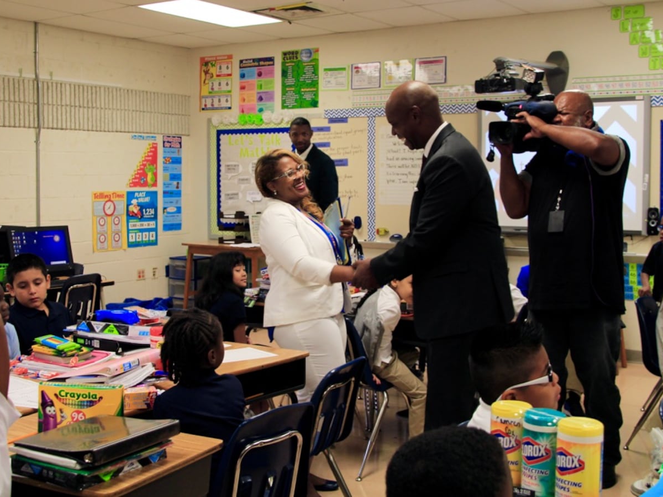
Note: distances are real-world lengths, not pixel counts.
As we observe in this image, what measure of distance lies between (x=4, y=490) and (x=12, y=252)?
4584 millimetres

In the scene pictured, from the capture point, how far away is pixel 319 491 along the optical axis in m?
3.90

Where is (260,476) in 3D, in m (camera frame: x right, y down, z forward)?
(-0.21, 0.68, 2.46)

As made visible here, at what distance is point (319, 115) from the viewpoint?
8.20 m

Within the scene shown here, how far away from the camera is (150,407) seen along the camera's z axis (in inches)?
109

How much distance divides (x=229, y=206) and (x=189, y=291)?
1032 millimetres

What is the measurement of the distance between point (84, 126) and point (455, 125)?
3.52m

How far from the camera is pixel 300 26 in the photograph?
7694 millimetres

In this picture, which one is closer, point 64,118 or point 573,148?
point 573,148

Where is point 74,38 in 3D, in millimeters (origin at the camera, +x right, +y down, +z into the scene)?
(-2444, -1993, 7786)

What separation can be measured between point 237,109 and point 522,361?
23.1 feet

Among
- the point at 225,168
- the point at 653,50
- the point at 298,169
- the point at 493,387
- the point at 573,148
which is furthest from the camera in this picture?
the point at 225,168

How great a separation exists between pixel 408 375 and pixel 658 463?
2384mm

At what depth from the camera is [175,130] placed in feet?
29.3

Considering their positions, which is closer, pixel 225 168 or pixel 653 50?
pixel 653 50

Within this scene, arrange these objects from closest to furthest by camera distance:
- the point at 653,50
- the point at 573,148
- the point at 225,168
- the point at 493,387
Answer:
the point at 493,387 < the point at 573,148 < the point at 653,50 < the point at 225,168

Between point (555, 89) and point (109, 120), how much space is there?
4.24 meters

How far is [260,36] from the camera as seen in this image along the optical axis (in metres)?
8.22

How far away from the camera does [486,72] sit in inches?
283

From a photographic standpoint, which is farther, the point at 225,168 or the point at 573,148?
the point at 225,168

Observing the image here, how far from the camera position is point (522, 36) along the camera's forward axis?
23.1 ft

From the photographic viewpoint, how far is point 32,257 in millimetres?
4293

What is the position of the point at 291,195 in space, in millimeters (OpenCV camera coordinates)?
(-176, -231, 3625)
